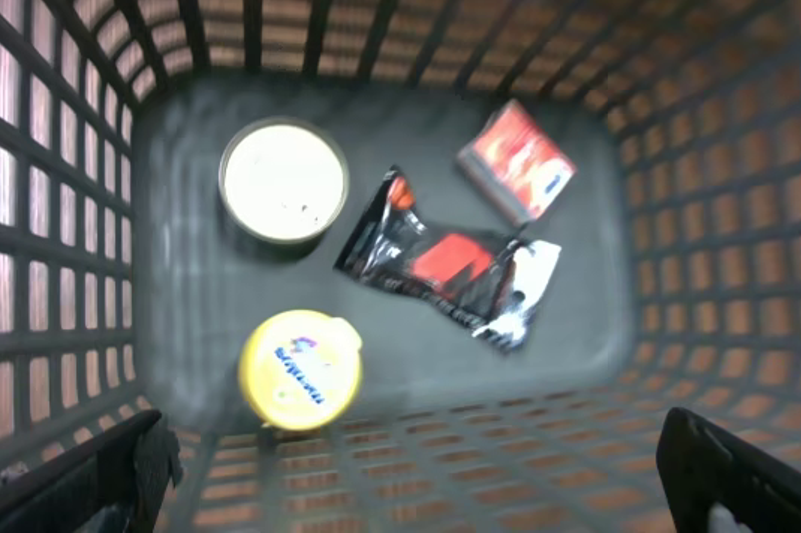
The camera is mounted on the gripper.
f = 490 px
Does moving the basket at (710, 98) to the image centre require increasing its x-coordinate?
no
If you stood beside the camera facing the same way as the lens, which side is the basket at (710, 98) on, left or right?
right
